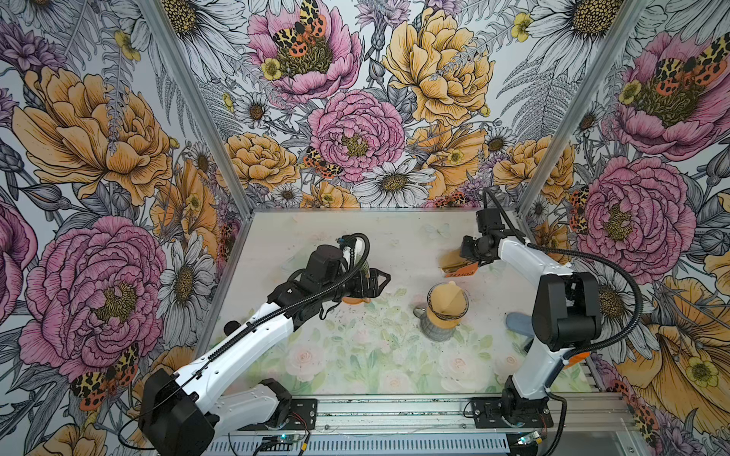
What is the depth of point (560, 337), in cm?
50.3
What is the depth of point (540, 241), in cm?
116.7
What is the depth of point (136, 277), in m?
0.690
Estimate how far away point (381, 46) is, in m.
0.825
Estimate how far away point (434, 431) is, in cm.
73.5
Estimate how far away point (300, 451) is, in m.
0.702
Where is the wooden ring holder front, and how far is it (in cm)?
(438, 322), 80.9 cm
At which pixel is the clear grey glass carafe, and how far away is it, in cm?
(431, 331), 85.6 cm
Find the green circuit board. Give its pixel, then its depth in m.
(522, 440), 0.719 m
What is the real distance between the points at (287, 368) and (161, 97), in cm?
82.4
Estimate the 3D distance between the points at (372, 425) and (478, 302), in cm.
50.1
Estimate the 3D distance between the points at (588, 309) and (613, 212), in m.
0.470
